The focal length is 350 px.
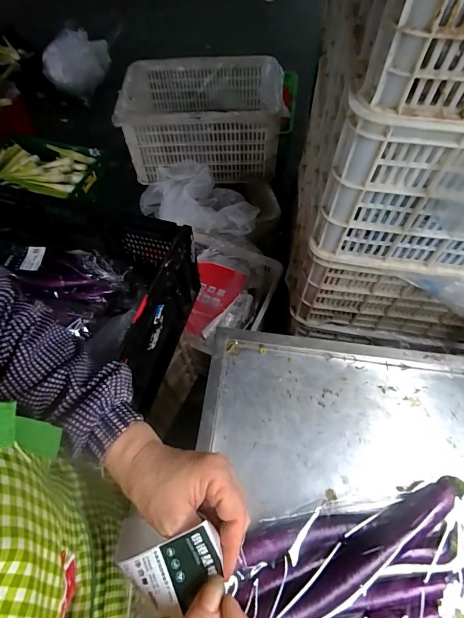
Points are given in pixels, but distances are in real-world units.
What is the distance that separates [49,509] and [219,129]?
1356 mm

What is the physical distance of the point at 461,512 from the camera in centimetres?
44.7

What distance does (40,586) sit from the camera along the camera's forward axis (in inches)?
7.68

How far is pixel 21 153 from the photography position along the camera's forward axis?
184.5 cm

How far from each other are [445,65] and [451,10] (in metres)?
0.061

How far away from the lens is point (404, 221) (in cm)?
63.6

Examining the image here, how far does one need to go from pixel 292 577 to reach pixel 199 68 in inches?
69.38

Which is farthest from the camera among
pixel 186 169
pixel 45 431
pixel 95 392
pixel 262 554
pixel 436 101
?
pixel 186 169

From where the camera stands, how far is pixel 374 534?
1.386ft

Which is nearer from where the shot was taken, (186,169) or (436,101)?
(436,101)

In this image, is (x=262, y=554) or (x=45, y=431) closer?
(x=45, y=431)

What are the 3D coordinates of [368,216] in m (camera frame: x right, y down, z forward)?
(0.253, -0.177, 0.647)

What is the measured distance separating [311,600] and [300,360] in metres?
0.275

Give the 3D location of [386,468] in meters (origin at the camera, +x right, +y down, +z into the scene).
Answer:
(0.201, 0.204, 0.484)

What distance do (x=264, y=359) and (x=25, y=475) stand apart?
383mm

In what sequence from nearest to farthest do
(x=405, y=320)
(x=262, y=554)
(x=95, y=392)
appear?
(x=95, y=392), (x=262, y=554), (x=405, y=320)

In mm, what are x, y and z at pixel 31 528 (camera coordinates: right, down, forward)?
(-107, 114, 196)

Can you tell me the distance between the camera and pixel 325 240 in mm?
731

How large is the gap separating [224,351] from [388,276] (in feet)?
1.497

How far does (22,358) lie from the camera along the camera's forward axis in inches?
12.75

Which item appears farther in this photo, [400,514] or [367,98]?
[367,98]

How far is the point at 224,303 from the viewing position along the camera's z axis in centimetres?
120.3

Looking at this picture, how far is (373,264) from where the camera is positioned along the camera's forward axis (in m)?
0.738
